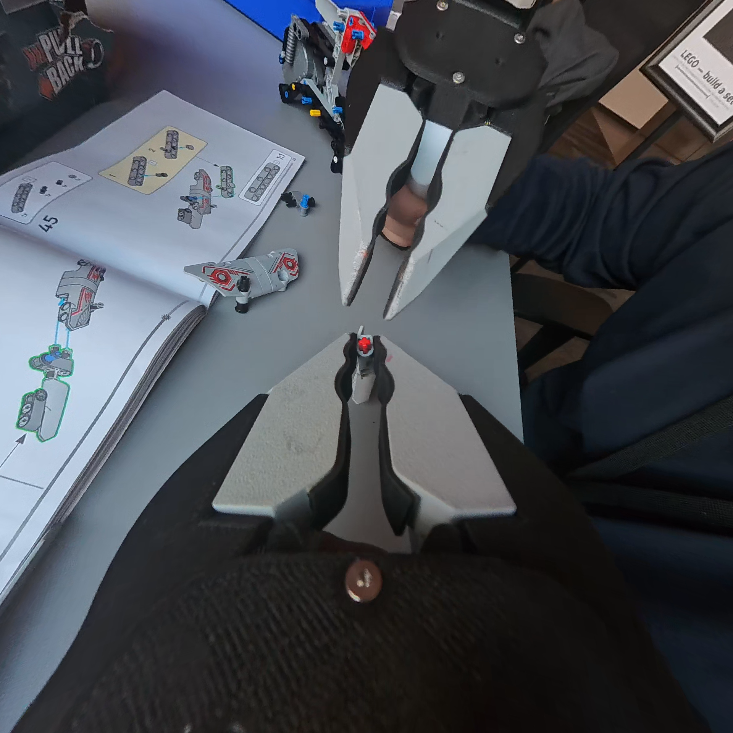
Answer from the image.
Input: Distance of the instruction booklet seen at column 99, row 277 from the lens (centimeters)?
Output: 15.3 cm.
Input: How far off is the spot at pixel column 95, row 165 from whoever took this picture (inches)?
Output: 8.0 in.
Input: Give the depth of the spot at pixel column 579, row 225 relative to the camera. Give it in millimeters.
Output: 330 mm.
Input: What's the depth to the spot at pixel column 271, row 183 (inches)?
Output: 10.1 in.
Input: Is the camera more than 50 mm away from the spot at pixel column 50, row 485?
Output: Yes.
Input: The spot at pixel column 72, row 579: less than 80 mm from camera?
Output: No.
